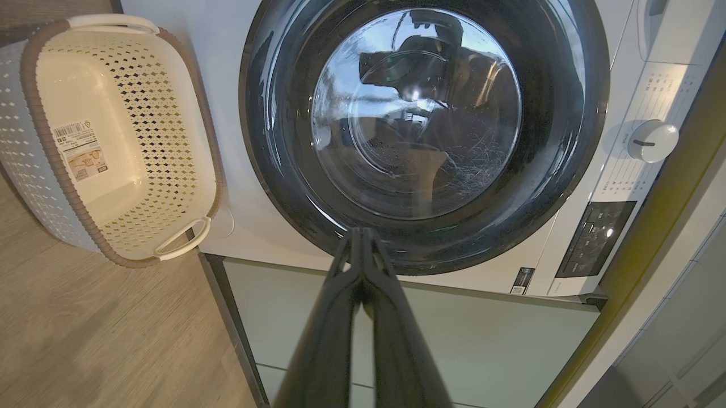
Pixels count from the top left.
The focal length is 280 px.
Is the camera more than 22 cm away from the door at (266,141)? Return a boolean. True
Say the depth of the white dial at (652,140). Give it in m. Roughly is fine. 0.33 m
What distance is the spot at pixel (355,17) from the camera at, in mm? 357 mm
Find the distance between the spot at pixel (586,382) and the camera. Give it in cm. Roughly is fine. 54 cm
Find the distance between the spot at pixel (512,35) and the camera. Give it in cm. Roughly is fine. 32 cm
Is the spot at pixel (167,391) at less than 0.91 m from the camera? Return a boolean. True
